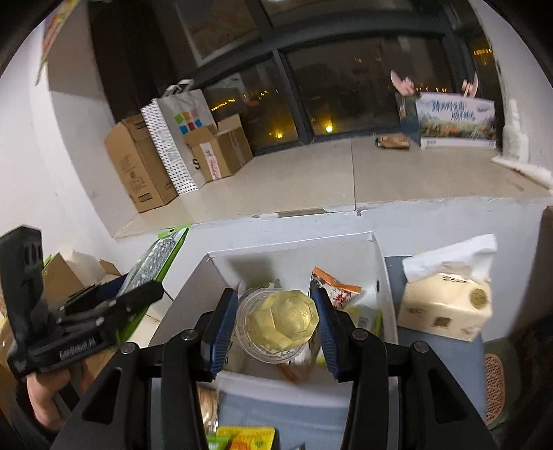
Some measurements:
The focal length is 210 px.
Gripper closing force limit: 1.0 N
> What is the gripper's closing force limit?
1.0 N
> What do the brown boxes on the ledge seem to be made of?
They seem to be made of cardboard.
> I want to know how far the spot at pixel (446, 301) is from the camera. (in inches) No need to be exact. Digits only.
7
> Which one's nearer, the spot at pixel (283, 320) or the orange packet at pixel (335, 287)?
spot at pixel (283, 320)
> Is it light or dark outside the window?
It is dark outside, with a few yellow lights showing.
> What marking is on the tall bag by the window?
It has a logo of four coloured squares.
